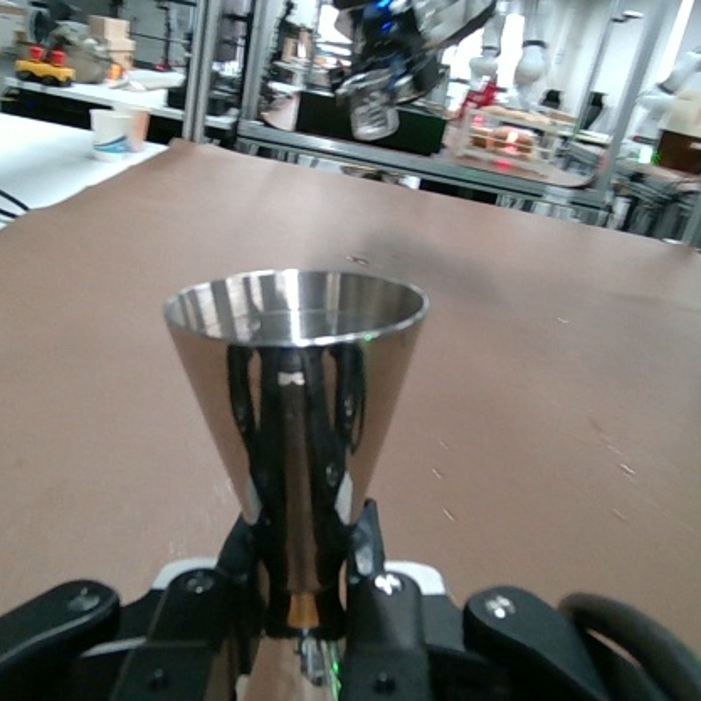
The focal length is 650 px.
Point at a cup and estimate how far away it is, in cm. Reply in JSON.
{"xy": [111, 126], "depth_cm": 118.4}
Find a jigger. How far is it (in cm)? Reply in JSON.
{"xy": [295, 355], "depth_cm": 10.3}
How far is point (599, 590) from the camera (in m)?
0.378
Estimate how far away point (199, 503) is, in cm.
38.2
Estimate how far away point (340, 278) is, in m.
0.139
